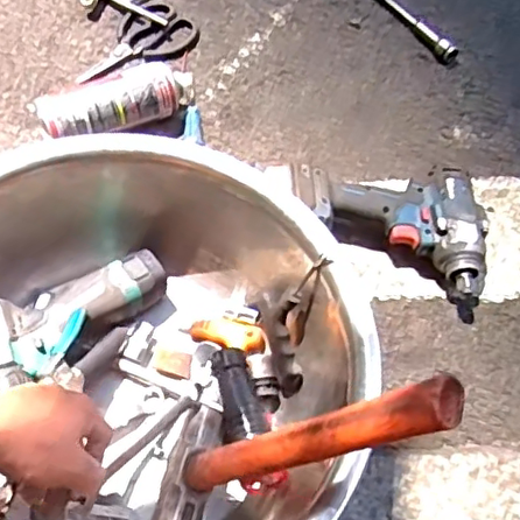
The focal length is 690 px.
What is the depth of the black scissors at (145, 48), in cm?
91.2
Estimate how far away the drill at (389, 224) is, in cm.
75.2
